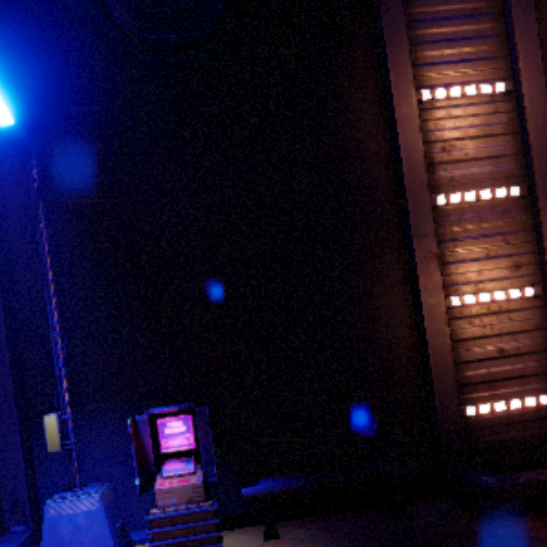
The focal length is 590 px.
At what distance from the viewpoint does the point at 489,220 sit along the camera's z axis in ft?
31.4

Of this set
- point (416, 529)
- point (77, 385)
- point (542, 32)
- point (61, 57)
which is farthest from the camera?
point (542, 32)

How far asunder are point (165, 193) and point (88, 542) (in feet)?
17.2

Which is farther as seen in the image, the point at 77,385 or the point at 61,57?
the point at 61,57

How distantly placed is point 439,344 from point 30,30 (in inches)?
316

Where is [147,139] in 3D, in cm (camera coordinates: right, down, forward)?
(-198, -203, 955)

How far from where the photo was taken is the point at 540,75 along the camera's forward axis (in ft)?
32.0

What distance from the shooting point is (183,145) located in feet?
31.4

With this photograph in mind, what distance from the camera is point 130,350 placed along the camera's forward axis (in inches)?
356

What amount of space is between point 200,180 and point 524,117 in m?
5.26

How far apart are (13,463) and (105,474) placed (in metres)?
1.32

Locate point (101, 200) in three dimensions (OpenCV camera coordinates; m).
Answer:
(-2.67, -1.08, 9.35)

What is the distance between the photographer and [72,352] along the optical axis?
353 inches

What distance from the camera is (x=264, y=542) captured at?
24.7 ft

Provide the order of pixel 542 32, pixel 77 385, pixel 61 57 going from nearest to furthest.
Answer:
1. pixel 77 385
2. pixel 61 57
3. pixel 542 32

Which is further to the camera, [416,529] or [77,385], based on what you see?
[77,385]

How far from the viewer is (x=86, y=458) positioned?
345 inches

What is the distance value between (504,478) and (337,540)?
2393 millimetres

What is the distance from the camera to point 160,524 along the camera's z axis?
7401mm

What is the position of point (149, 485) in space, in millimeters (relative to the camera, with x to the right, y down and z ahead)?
(-1723, 2962, 7817)

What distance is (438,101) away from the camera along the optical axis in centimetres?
980

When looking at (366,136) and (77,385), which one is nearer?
(77,385)

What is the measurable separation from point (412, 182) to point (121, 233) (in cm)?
460
